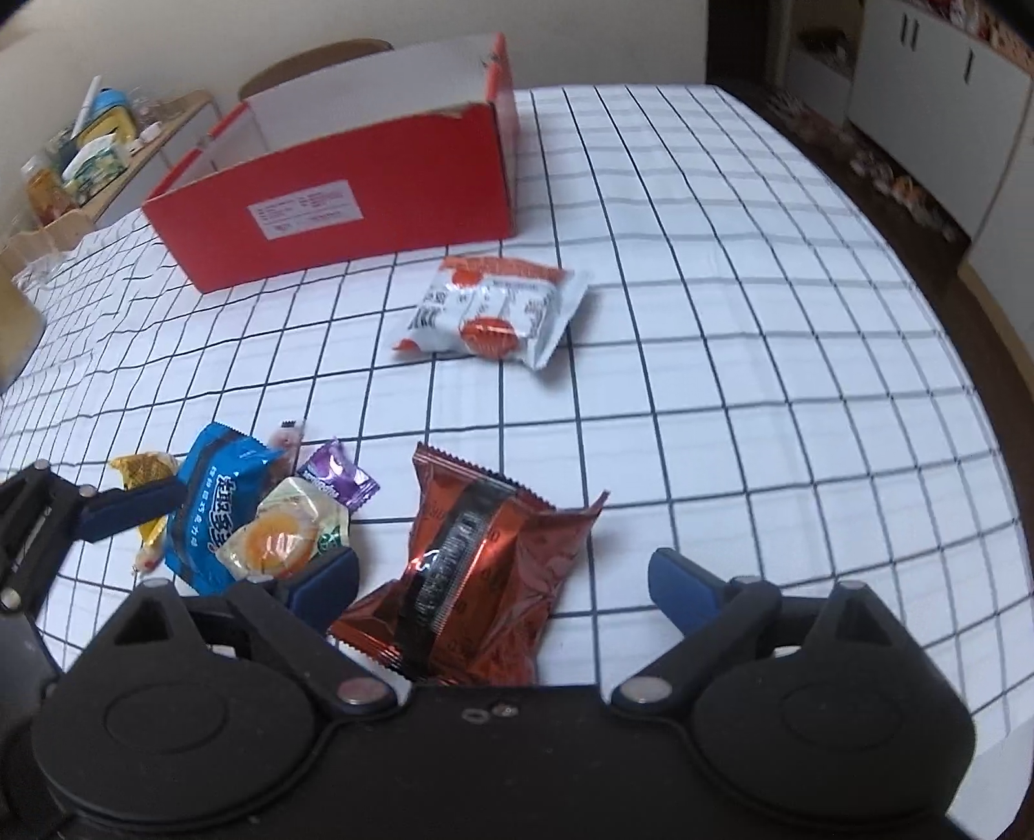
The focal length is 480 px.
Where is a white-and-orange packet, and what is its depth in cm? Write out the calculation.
Pixel: (497, 311)
Opposite edges: (421, 302), (571, 319)
Apparent size = √((571 − 421)² + (319 − 302)²) = 151 px
Physical size ≈ 8.2 cm
Depth = focal length × physical size ÷ apparent size = 480 × 8.2 ÷ 151 = 26.1 cm
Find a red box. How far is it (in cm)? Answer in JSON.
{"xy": [336, 194], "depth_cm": 27.2}
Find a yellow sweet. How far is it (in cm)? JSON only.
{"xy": [139, 468], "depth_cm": 21.5}
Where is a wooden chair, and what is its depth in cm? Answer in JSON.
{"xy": [316, 59], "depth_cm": 80.1}
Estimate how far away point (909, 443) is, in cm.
20.0
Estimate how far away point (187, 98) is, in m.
0.803
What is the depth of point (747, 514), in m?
0.200
